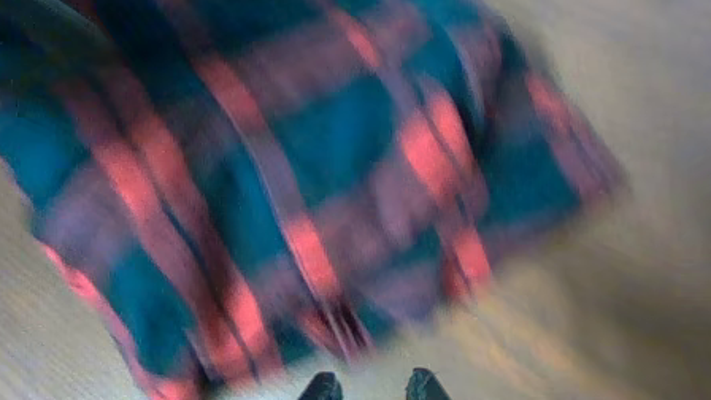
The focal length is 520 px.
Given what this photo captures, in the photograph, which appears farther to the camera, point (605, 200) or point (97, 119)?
point (605, 200)

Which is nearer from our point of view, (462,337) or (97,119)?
(97,119)

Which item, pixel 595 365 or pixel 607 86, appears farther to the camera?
pixel 607 86

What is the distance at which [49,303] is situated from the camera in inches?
11.29

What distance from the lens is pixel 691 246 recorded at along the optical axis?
0.245 metres

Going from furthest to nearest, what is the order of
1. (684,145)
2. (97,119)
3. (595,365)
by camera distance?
(684,145)
(595,365)
(97,119)

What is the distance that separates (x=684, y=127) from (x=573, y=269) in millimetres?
102

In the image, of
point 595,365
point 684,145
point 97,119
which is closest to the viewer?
point 97,119

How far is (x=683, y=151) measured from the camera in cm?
26.5

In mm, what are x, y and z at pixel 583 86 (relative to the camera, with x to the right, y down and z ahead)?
(129, -64, 290)

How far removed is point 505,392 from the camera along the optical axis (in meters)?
0.232

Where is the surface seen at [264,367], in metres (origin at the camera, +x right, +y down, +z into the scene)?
(-0.045, 0.082, 0.251)

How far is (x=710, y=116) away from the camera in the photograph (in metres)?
0.271

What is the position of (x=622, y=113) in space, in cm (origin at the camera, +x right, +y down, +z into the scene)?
(14.7, -4.7, 28.0)

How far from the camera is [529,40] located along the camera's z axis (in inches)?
12.14

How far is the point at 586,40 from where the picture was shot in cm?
30.2

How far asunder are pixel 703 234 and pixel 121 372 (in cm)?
30.2

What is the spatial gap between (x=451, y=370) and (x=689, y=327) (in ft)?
0.368

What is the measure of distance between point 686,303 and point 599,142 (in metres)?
0.093

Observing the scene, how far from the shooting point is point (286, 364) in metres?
0.254

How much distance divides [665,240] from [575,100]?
9.0 cm

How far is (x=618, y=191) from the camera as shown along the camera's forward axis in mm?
263

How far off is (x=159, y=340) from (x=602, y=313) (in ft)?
0.660
